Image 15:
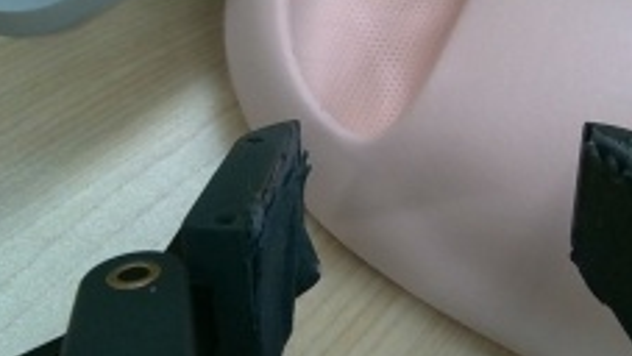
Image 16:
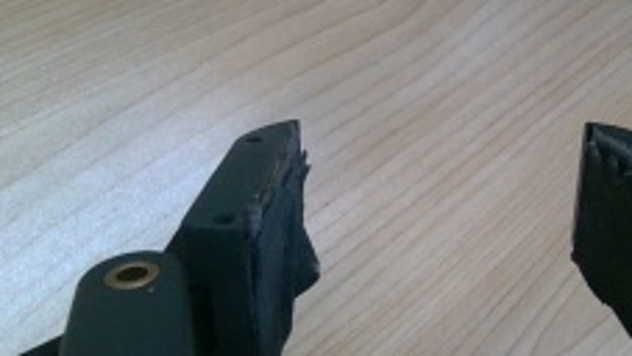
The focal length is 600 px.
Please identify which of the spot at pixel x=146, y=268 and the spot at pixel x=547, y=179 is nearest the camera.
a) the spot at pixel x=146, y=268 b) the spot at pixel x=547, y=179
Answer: a
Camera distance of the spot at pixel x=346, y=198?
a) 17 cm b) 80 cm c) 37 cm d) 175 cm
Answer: a
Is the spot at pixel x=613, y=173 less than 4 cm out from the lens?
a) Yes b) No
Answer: b
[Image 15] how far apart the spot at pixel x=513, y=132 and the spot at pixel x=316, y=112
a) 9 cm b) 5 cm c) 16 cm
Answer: b
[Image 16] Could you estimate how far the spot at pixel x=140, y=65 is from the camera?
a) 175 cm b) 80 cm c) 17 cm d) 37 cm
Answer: c
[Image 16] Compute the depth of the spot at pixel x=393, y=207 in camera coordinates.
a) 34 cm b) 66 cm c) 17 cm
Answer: c
